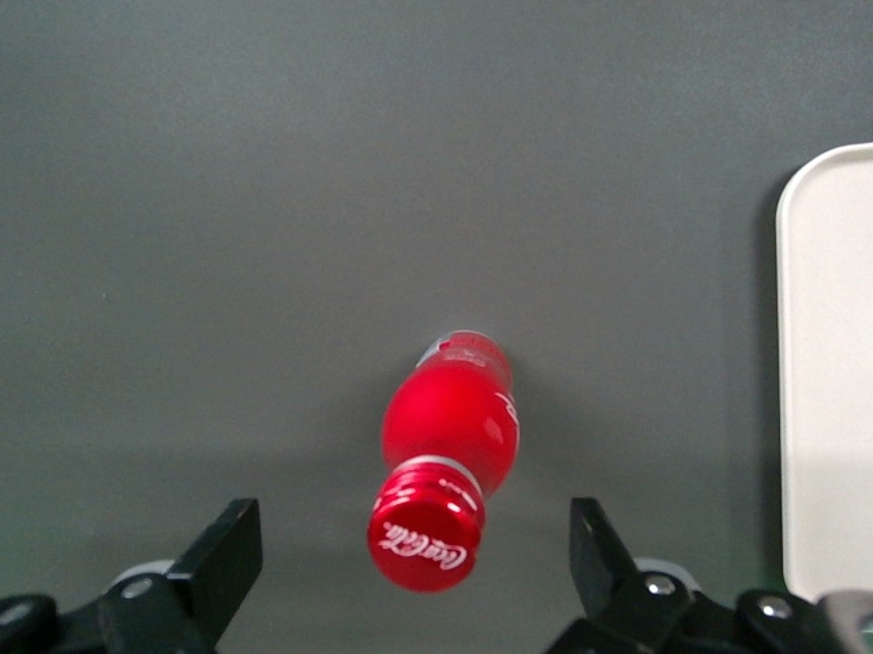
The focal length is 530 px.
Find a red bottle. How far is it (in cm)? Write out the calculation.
Location: (450, 428)
Endpoints: (383, 452), (507, 470)
Apparent span = √((507 - 383)² + (470 - 452)²) = 125 px
Physical span ≈ 4.3 cm
Distance from the camera = focal length · physical span / apparent span = 530 · 4.3 / 125 = 18.2 cm
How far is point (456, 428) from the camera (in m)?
0.169
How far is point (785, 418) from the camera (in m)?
0.293
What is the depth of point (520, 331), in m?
0.299
